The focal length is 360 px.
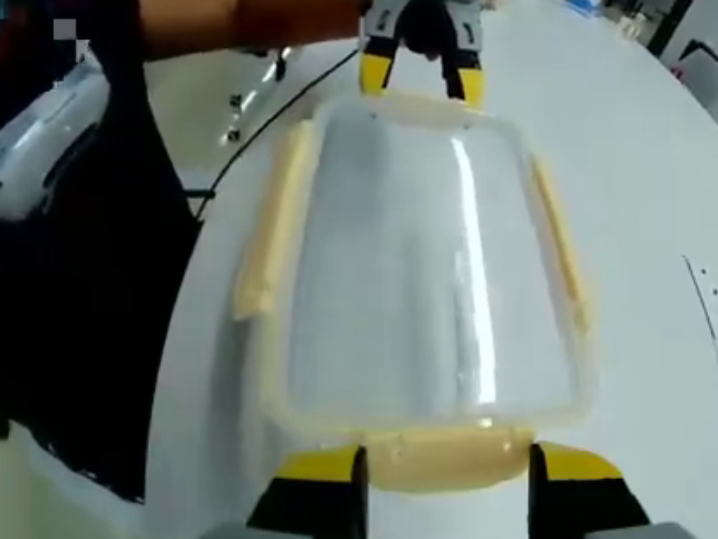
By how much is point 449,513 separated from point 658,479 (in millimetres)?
195

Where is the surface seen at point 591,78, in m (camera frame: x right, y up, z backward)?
(0.486, 0.445, -0.609)

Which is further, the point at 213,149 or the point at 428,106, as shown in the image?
the point at 213,149

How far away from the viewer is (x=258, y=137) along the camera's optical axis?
0.41 m

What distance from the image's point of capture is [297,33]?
36.1cm

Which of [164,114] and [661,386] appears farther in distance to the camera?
[164,114]

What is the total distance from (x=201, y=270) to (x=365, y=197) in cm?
17.1

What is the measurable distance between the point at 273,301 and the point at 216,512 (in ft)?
0.58

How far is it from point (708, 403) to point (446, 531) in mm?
309

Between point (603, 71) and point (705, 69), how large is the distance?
103.3cm

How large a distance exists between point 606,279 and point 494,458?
29.2cm

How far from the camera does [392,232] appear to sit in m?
0.23

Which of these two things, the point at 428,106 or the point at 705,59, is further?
the point at 705,59

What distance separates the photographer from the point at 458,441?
0.12 metres

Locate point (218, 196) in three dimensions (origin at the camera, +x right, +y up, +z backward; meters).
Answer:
(-0.149, 0.076, -0.356)

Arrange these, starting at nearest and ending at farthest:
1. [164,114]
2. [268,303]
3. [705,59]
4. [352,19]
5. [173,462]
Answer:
[268,303] → [173,462] → [352,19] → [705,59] → [164,114]

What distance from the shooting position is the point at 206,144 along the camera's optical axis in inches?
61.39

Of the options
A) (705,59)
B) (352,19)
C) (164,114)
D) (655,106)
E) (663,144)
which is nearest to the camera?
(352,19)

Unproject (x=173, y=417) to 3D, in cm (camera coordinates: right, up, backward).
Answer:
(-14.9, -10.7, -23.7)

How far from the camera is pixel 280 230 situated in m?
0.16

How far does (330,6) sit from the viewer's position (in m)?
0.33

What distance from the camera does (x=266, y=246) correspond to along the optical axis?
15.8cm

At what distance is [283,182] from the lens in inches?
6.91
